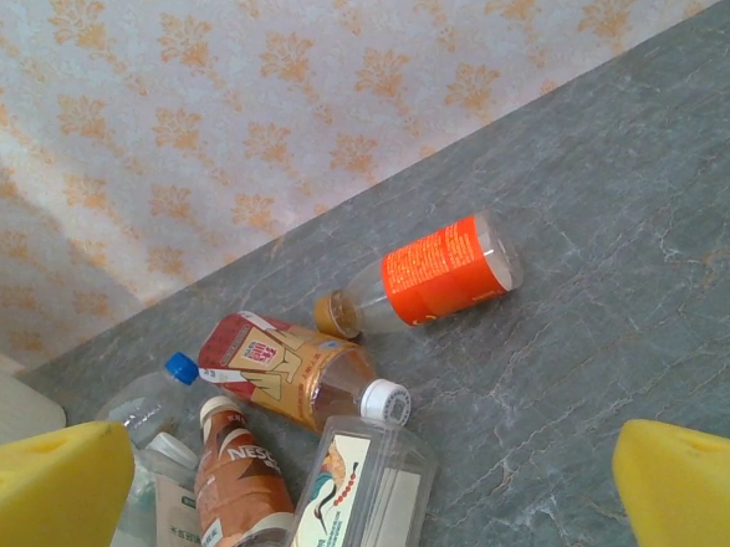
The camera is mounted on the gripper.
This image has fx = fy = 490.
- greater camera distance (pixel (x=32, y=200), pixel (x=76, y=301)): Pixel (x=76, y=301)
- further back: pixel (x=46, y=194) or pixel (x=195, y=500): Pixel (x=46, y=194)
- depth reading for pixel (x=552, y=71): 48.3 cm
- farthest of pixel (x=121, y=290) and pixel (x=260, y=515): Pixel (x=121, y=290)
